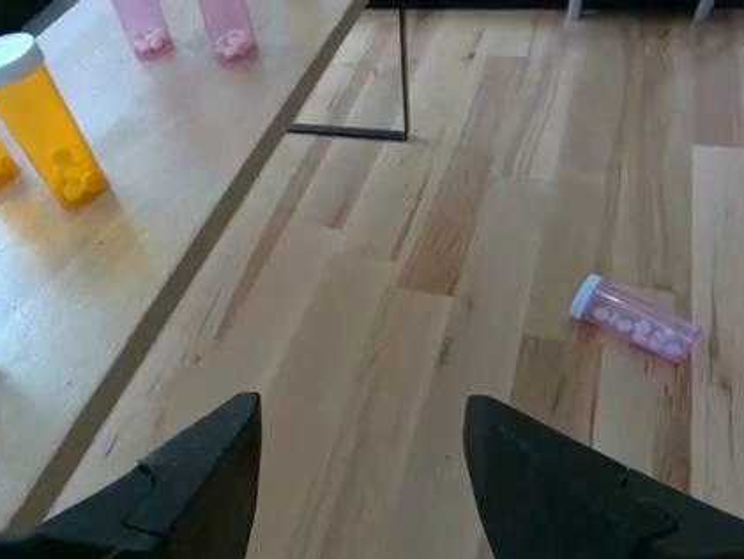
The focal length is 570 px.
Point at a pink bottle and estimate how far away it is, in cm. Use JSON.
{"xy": [607, 306], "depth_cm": 32.0}
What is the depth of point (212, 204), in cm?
22.2
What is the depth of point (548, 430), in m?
0.09
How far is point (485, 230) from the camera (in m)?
0.39
